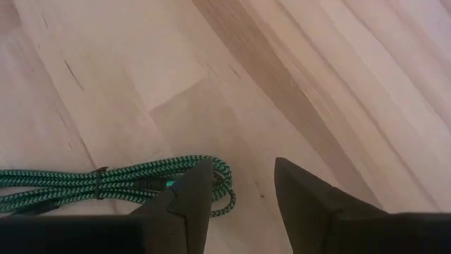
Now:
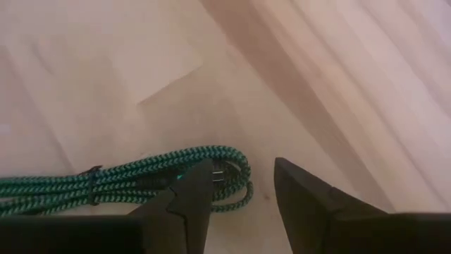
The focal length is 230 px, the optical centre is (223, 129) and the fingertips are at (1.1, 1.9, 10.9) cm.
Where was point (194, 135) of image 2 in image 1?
[197, 139]
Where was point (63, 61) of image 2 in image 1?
[90, 73]
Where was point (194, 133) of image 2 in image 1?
[197, 137]
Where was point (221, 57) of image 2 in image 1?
[224, 70]
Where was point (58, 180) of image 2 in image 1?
[72, 177]
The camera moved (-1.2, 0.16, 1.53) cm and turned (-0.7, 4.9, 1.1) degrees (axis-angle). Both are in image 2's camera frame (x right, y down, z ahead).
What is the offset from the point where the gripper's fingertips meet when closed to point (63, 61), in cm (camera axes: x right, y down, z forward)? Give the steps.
In image 1: (90, 73)
Lens distortion: small
With the camera's turn undone = (90, 73) rotated by (0.7, -4.9, -1.1) degrees = (61, 70)
Disparity in y = 70 - 61 = 9 px, too small to triangulate
Depth ≈ 13.2 cm
Right of the camera = (x - centre x) × depth / focal length = (63 - 223) × 13.2 / 230 = -9.2 cm
Down from the camera = (y - centre y) × depth / focal length = (61 - 129) × 13.2 / 230 = -3.9 cm
Offset = (right, down, depth) - fingertips = (-9.2, -3.9, 13.2) - (1.1, 1.9, 10.9) = (-10.3, -5.8, 2.3) cm
Between the fingers? no
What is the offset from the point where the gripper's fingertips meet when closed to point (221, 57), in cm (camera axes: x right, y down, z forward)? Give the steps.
In image 1: (224, 70)
Lens distortion: small
With the camera's turn undone = (224, 70) rotated by (0.7, -4.9, -1.1) degrees = (203, 67)
Disparity in x = 203 - 221 = -18 px
Pixels from centre = 203 - 223 = -20 px
Depth = (focal length × move right - pixels from centre × move ahead) / disparity = (230 × (-1.2) - (-20) × 1.53) / (-18) = (-276 - (-30.6)) / (-18) = -245.4 / (-18) = 13.6 cm
Right of the camera = (x - centre x) × depth / focal length = (221 - 223) × 13.6 / 230 = -0.1 cm
Down from the camera = (y - centre y) × depth / focal length = (57 - 129) × 13.6 / 230 = -4.3 cm
Offset = (right, down, depth) - fingertips = (-0.1, -4.3, 13.6) - (1.1, 1.9, 10.9) = (-1.2, -6.2, 2.7) cm
Between the fingers? no
